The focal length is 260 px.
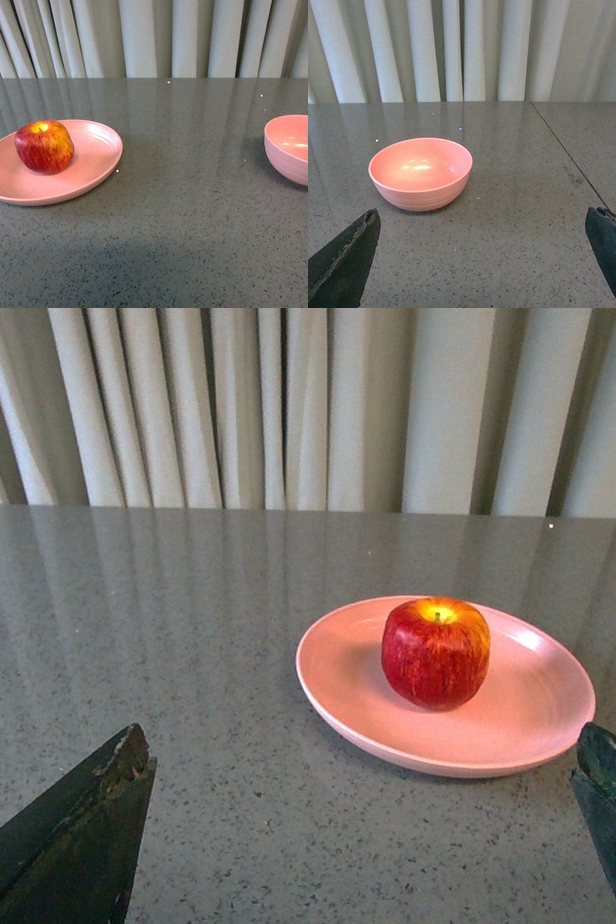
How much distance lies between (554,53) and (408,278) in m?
0.64

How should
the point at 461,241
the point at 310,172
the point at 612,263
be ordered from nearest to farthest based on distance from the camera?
the point at 612,263
the point at 461,241
the point at 310,172

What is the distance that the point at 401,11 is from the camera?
617 mm

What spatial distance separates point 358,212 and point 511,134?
0.34m

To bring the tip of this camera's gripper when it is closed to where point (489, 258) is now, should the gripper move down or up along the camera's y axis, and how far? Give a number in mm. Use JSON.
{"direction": "down", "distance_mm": 87}

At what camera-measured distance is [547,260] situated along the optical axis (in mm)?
266

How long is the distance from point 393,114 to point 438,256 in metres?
0.44

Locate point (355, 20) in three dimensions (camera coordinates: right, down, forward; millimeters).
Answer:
(-267, -332, 629)

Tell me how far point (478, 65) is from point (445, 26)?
4.90 inches

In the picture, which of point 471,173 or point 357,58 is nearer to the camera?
point 471,173

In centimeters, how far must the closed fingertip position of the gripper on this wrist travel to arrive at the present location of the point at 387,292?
18.5

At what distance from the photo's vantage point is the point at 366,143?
49.6 centimetres

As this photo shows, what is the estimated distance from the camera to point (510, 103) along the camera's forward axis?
70.4 cm

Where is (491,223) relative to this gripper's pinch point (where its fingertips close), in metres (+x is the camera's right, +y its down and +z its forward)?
(0.031, 0.061, 0.213)

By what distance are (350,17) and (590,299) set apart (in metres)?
0.72

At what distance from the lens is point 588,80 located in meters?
0.72

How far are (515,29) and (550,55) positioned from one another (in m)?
0.12

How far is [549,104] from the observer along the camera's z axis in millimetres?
693

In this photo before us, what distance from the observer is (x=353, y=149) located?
1.563 feet

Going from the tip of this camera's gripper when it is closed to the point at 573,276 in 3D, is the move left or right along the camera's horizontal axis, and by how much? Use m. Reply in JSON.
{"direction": "right", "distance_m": 0.104}

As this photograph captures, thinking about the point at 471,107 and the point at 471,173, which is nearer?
the point at 471,173

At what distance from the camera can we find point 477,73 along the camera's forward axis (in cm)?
67.9

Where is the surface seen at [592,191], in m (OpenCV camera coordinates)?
(0.186, 0.054, 0.369)

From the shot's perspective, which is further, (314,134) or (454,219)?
(314,134)

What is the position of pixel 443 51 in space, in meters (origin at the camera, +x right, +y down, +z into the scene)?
(-0.050, -0.267, 0.666)

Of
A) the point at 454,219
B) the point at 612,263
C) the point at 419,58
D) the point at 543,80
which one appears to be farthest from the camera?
the point at 543,80

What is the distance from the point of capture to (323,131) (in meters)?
0.55
